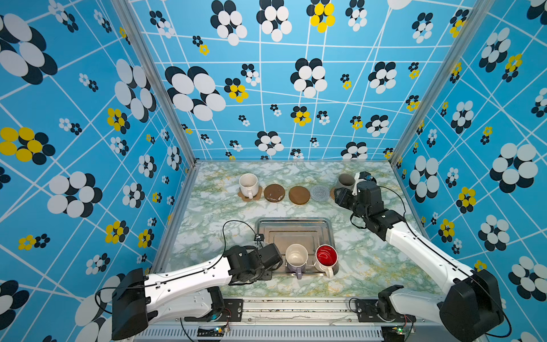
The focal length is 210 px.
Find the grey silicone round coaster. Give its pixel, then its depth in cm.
(319, 193), 107.6 cm
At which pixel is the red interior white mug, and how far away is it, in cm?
(326, 255), 86.0 cm
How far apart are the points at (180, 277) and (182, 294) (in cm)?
3.9
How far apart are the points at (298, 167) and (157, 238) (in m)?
0.78
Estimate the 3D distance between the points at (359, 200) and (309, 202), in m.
0.41
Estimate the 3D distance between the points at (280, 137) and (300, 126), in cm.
13.2
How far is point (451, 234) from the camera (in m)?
0.85
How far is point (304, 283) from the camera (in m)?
0.82
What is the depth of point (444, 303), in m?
0.43
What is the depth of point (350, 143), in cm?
117.8
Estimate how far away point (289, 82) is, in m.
0.93
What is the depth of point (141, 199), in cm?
83.2
